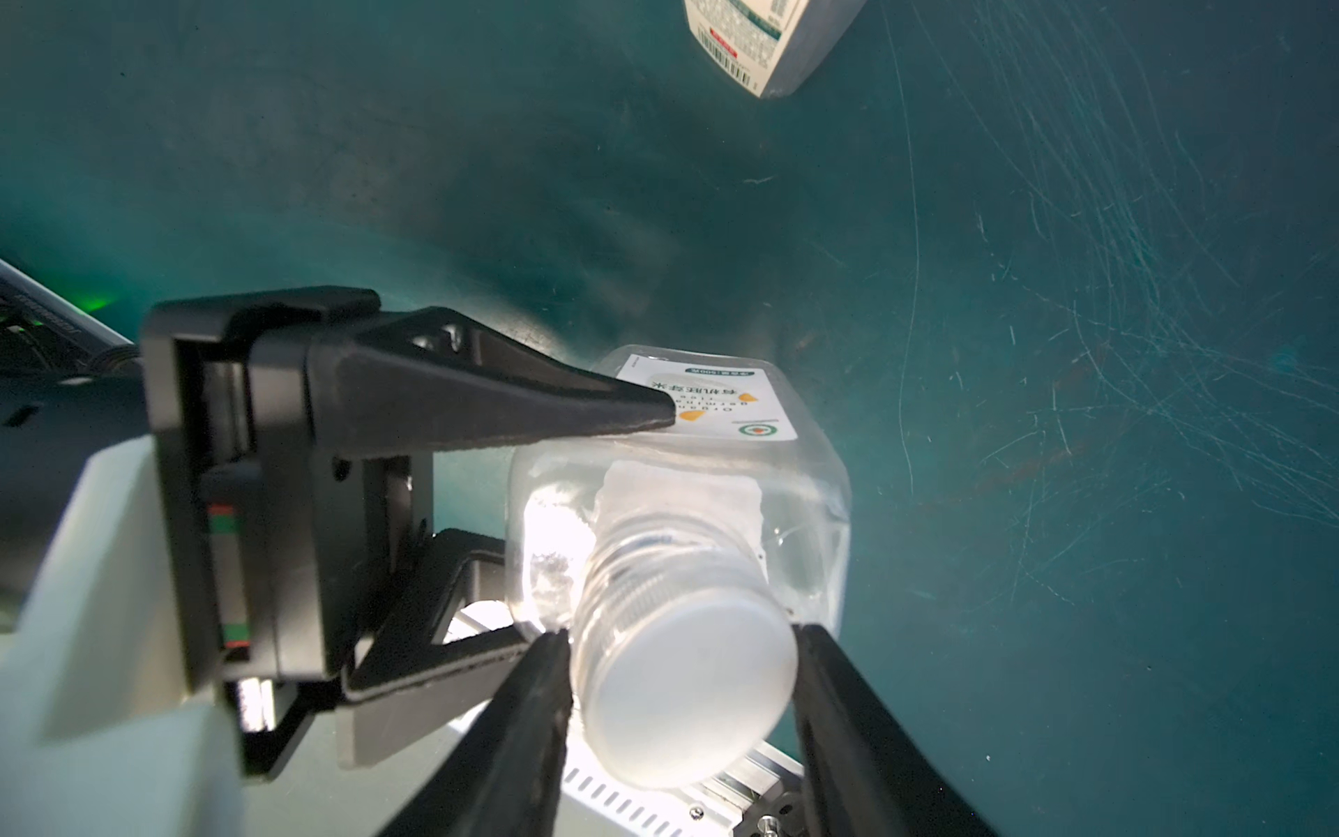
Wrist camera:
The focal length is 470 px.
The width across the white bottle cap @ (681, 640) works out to 1.5 inches.
